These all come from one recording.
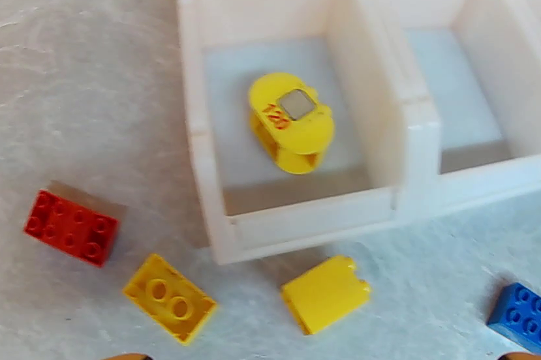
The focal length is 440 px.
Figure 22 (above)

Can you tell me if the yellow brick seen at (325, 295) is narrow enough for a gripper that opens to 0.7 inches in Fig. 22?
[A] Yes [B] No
[B] No
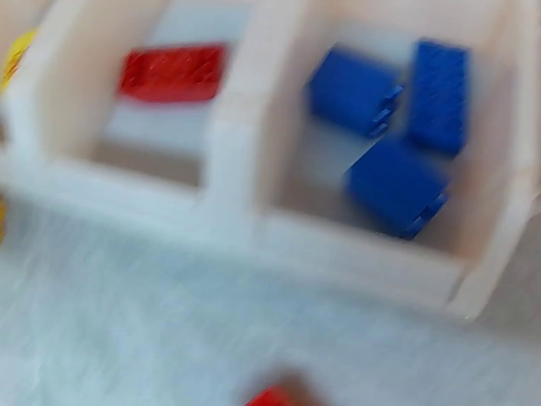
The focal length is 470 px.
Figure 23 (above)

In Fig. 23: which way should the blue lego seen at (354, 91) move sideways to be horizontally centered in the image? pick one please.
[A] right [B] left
[B] left
